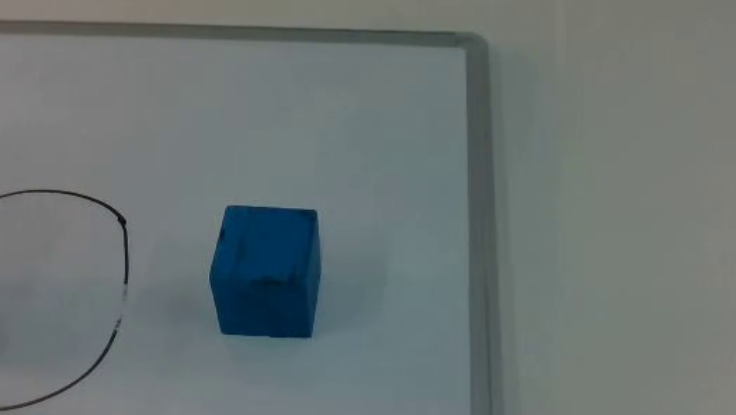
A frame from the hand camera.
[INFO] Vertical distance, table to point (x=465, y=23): 0.000 meters
